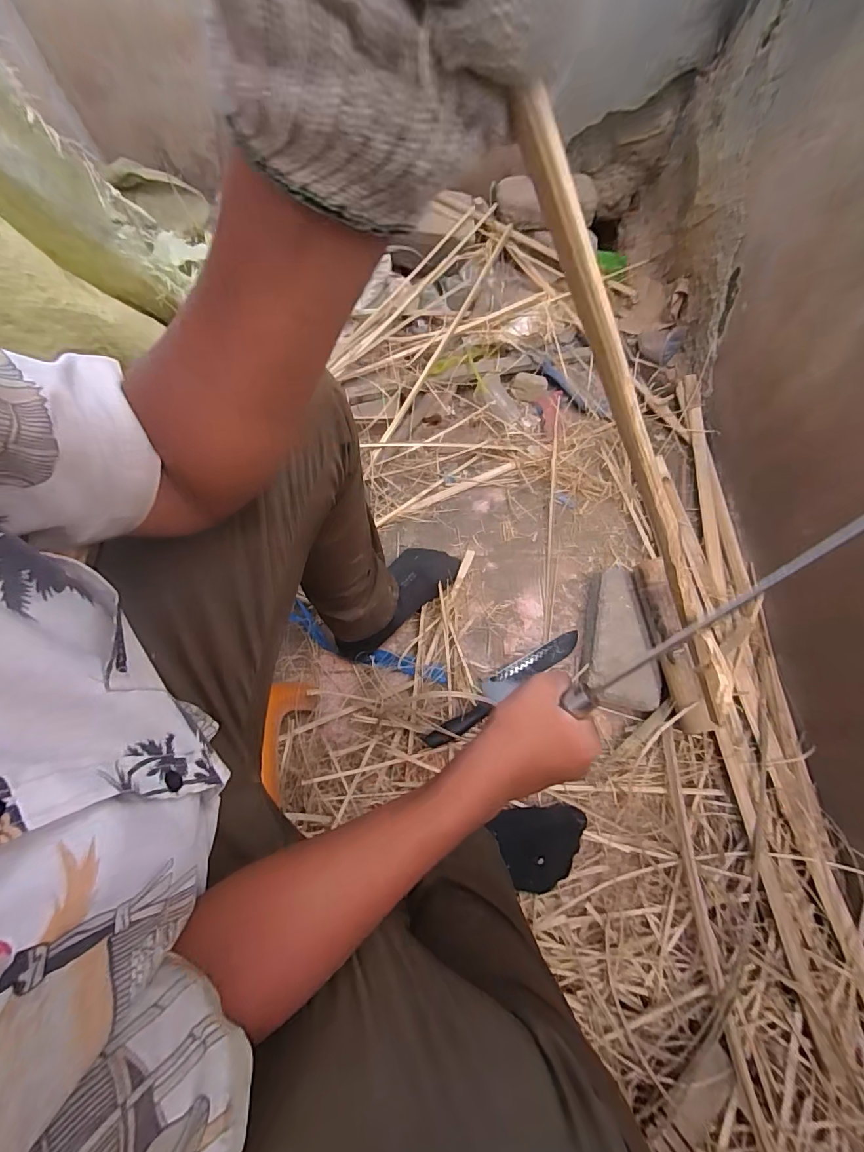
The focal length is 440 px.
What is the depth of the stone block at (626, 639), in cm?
69.9
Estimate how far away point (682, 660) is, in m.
0.609
